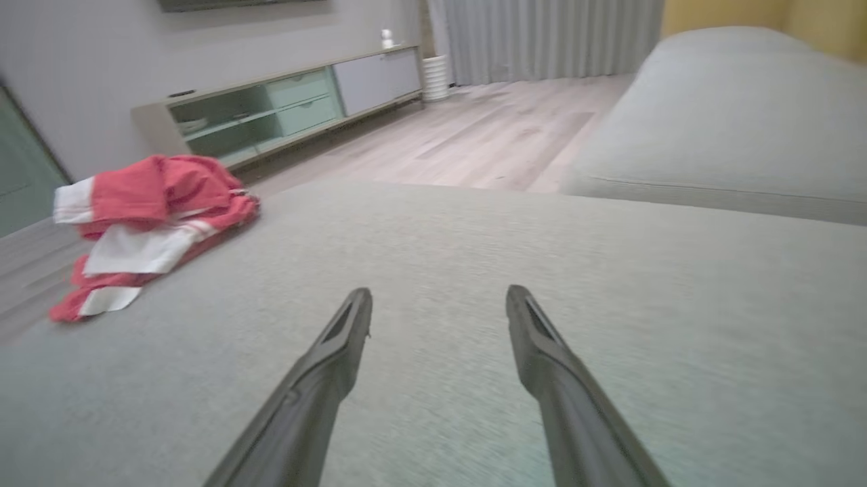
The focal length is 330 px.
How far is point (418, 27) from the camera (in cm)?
300.0
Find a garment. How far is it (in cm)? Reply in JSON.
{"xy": [158, 208], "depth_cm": 34.8}
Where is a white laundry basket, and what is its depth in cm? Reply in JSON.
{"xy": [435, 92], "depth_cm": 308.1}
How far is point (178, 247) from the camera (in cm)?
35.5
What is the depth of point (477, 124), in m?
2.18
